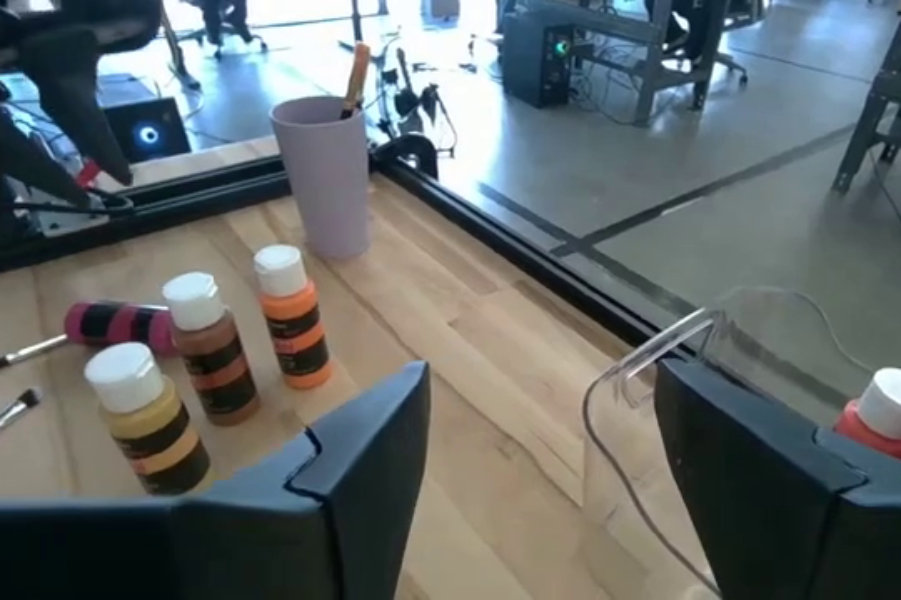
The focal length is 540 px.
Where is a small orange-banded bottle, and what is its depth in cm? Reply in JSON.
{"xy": [291, 297], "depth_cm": 33.4}
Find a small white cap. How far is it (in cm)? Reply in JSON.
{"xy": [124, 374], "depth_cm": 24.6}
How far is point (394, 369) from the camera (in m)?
0.39
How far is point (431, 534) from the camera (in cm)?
29.3
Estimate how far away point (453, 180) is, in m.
2.61
